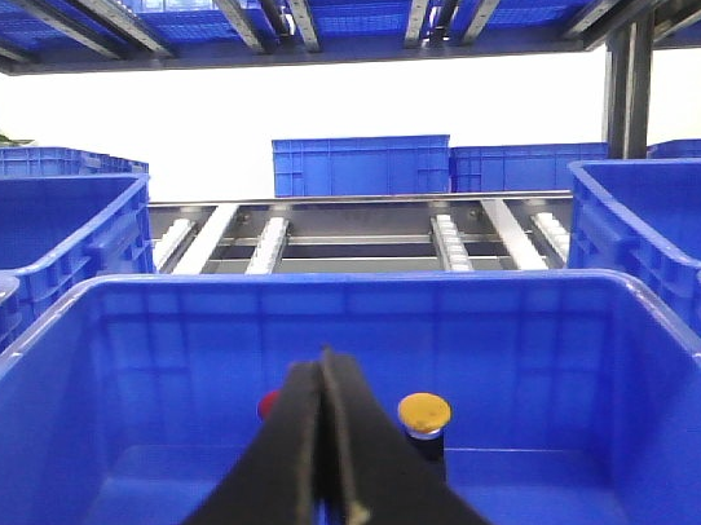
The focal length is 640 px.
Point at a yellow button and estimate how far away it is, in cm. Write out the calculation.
Pixel: (424, 414)
Endpoints: (399, 413), (452, 413)
Size in the image = 452 - 399 = 53 px
Actual size ≈ 3.8 cm
Distance = focal length · actual size / size in the image = 640 · 3.8 / 53 = 45.9 cm
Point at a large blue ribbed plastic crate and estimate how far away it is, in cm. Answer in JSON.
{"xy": [111, 418], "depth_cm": 53.5}
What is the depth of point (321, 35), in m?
2.07
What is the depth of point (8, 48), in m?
2.02
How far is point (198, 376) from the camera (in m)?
0.53
